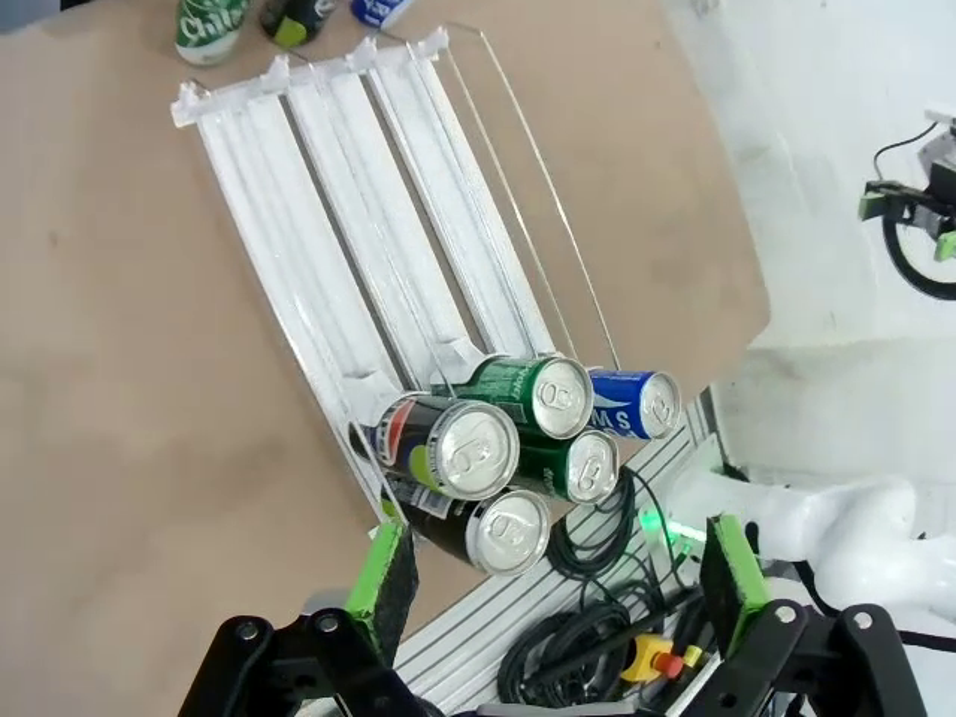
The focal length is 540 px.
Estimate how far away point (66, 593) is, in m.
0.28
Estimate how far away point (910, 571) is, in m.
0.47
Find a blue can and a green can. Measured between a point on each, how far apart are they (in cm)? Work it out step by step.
Blue can: at (635, 402), depth ≈ 37.7 cm
Green can: at (575, 469), depth ≈ 33.7 cm
Difference across the image ≈ 6.4 cm
Depth difference = 37.7 − 33.7 = 4.0 cm
Distance = √(difference across the image² + depth difference²) = √(6.4² + 4.0²) = 7.5 cm
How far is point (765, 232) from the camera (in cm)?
163.9
